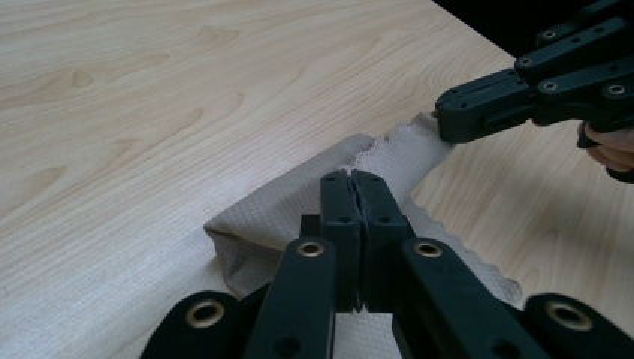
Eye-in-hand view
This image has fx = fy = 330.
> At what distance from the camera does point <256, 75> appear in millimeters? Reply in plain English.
I'd say 250 mm.
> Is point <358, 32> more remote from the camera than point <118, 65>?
yes
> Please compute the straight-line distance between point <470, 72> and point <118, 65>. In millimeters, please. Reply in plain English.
Somewhere around 330 mm.
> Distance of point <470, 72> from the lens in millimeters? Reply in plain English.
Looks like 350 mm.
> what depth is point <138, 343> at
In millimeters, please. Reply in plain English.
Close to 134 mm.
